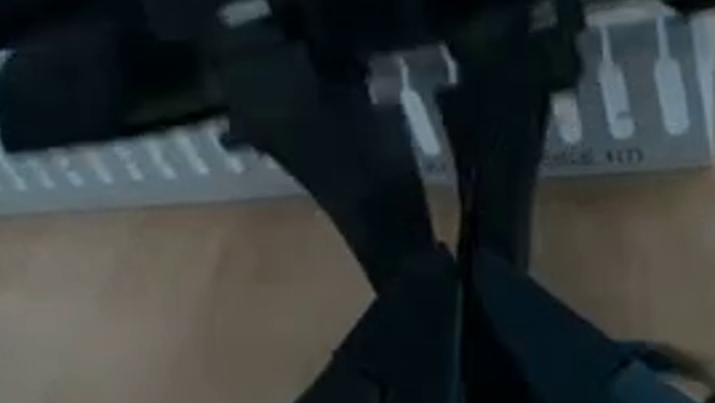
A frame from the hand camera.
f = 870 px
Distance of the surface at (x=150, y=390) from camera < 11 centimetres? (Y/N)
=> N
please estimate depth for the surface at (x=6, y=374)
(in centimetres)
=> Approximately 28.1 centimetres
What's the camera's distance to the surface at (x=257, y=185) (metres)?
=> Approximately 0.298 metres
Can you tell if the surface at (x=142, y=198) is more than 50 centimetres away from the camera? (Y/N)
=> N
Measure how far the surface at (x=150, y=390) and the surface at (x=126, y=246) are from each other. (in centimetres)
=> Approximately 7.4 centimetres
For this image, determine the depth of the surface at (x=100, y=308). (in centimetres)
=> Approximately 29.1 centimetres
